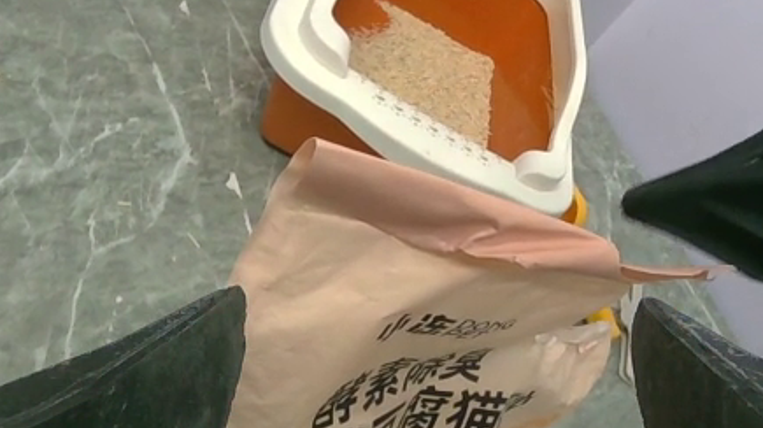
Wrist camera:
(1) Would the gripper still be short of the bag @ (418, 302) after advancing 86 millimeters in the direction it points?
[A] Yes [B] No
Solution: [B] No
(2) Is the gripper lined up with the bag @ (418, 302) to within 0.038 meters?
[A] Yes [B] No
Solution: [B] No
